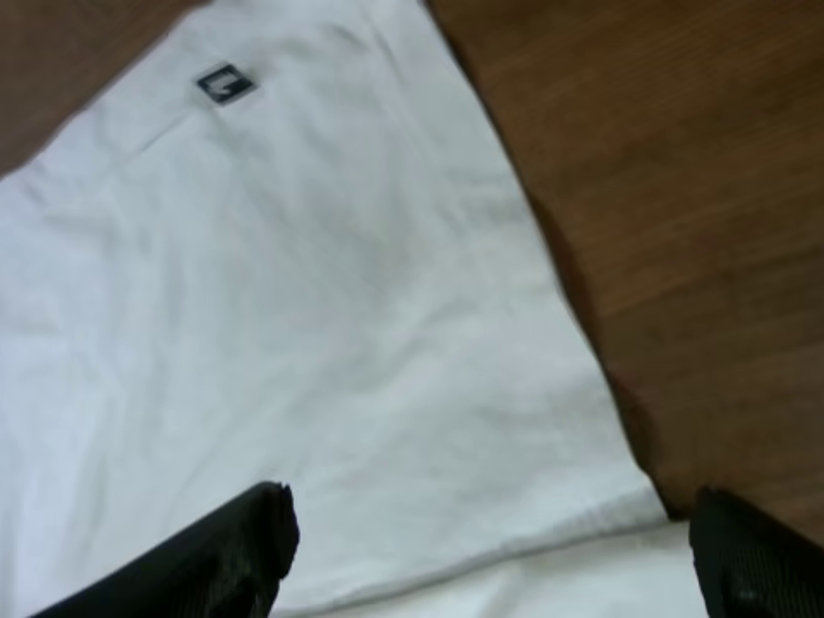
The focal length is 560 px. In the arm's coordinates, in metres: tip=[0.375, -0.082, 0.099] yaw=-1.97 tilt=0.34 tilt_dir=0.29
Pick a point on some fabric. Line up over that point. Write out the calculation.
Fabric: pixel (260, 308)
Spot straight below the gripper: (562, 354)
Gap right in the image ≈ -0.125 m
Gap up in the image ≈ 0.011 m
Image right, in the arm's axes = (cos(yaw), sin(yaw)) = (cos(-1.97), sin(-1.97)) = (-0.389, -0.921)
Image up, in the arm's axes = (-sin(yaw), cos(yaw)) = (0.921, -0.389)
Move = gap right * image right + gap up * image up = -0.125 * (-0.389, -0.921) + 0.011 * (0.921, -0.389) = (0.059, 0.111) m
New position = tip + move = (0.375, -0.082) + (0.059, 0.111) = (0.434, 0.029) m
Distance to move = sqrt(0.059^2 + 0.111^2) = 0.126 m
Lined up to begin with (within 0.02 m)? 0.126 >= 0.02, so no
